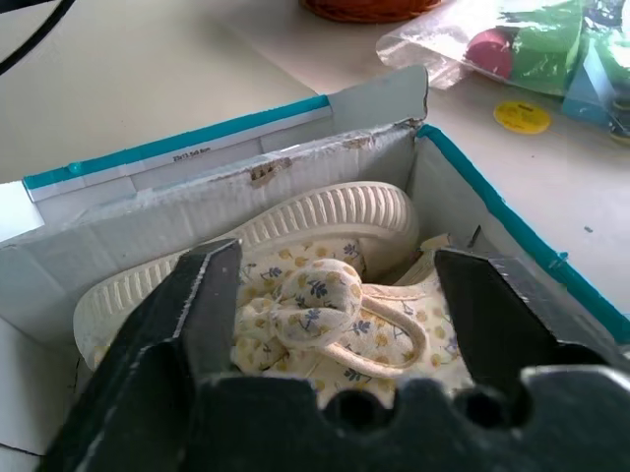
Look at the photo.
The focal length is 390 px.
Query: Looking at this photo, would you say the spot at pixel x=46, y=312 is nearer to the camera than the spot at pixel x=480, y=288? Reply YES or NO.
Result: NO
Query: The spot at pixel x=479, y=265 is how far from the camera? I need it in mm. No need to be exact.
Result: The z-distance from the camera to the spot at pixel x=479, y=265 is 81 mm.
Query: I need to know if the spot at pixel x=143, y=272 is closer than 200 mm to the camera. Reply YES or NO.
Result: YES
Query: For this image, is the spot at pixel x=598, y=231 less than 400 mm away from the camera? Reply YES or NO.
Result: YES
Query: What's the distance to the spot at pixel x=182, y=276 from the camera position? I need it in mm. No need to be exact.
Result: Along the camera's viewing axis, the spot at pixel x=182, y=276 is 74 mm out.
